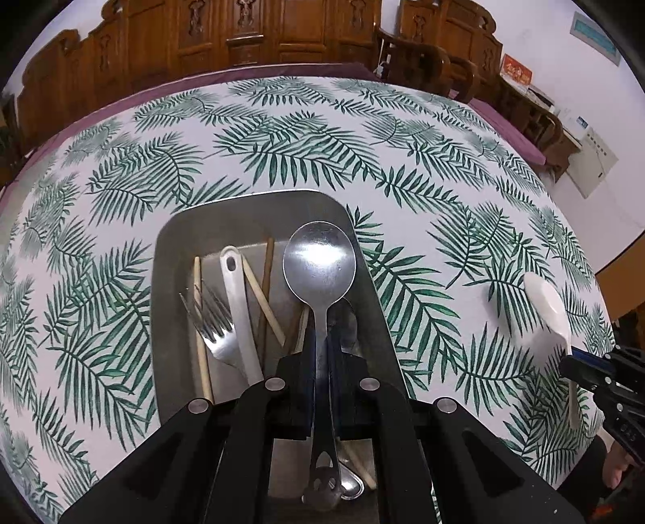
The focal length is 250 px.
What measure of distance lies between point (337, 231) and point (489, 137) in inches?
21.07

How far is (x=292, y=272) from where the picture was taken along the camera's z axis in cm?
14.5

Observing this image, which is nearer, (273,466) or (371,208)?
(273,466)

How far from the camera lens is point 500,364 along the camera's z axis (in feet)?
0.557

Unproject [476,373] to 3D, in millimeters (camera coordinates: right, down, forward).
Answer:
(128, 83, 165)

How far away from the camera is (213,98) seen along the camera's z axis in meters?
0.336

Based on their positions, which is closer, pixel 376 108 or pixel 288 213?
pixel 288 213

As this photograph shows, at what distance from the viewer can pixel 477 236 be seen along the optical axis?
0.237 m

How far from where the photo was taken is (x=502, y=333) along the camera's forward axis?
18.4 cm

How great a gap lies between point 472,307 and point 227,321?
0.670ft

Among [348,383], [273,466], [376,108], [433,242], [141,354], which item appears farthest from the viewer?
[376,108]

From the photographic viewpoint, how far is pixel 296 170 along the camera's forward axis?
247 mm

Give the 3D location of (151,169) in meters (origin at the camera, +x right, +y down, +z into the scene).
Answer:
(-0.213, -0.131, 0.235)

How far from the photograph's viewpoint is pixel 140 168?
0.236 m

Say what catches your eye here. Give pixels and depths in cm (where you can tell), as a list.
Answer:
- grey metal tray [258, 205]: 15.9 cm
- steel spoon [320, 262]: 14.3 cm
- white spoon [546, 306]
- white utensil [238, 306]: 16.3 cm
- fork [213, 327]: 16.0 cm

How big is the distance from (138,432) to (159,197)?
22.5 cm

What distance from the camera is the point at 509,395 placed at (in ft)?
0.512

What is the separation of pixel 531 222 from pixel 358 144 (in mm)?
290
